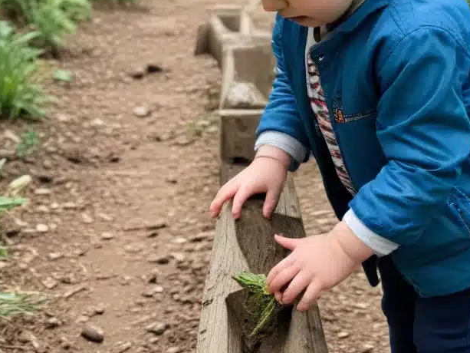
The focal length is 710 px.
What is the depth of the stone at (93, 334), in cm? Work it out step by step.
Edge pixels: (81, 329), (104, 338)
Physical size ≈ 8.8 cm
Size in pixels = √((104 - 81)² + (338 - 329)²) = 25 px
Distance from the camera = focal length · physical size / size in pixels = 710 · 8.8 / 25 = 249.9 cm
